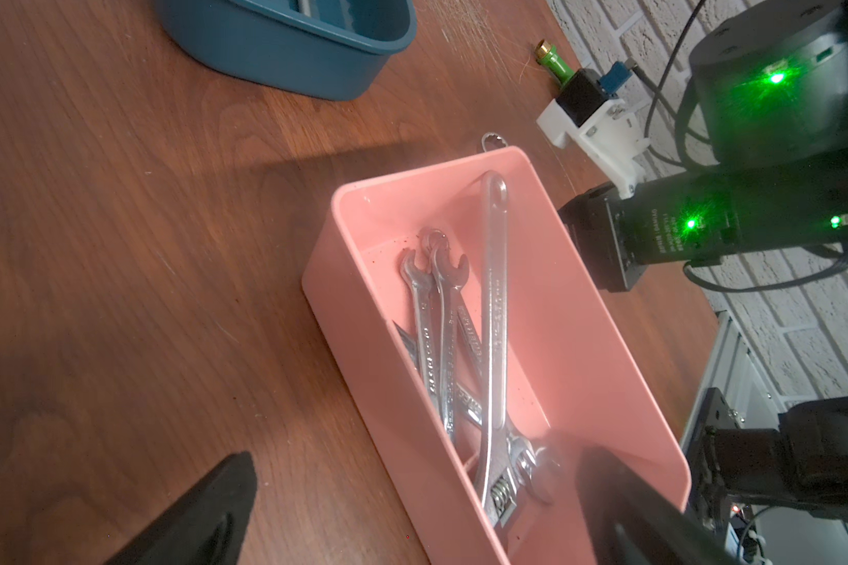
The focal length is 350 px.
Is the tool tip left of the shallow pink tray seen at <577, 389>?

yes

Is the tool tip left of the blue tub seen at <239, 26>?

no

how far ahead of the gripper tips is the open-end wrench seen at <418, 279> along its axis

around 15.1 cm

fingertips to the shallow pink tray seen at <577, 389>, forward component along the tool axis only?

around 12.5 cm

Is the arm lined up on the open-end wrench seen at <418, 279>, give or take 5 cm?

yes

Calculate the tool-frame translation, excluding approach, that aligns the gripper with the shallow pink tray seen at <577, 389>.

11.4 cm right, 10.9 cm down

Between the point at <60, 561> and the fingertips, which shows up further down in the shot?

the point at <60, 561>

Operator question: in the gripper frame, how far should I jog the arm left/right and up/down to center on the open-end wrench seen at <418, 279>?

0.3 cm left, 3.6 cm down

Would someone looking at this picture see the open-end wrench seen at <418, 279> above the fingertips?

yes

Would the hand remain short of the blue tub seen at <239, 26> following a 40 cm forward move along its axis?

no

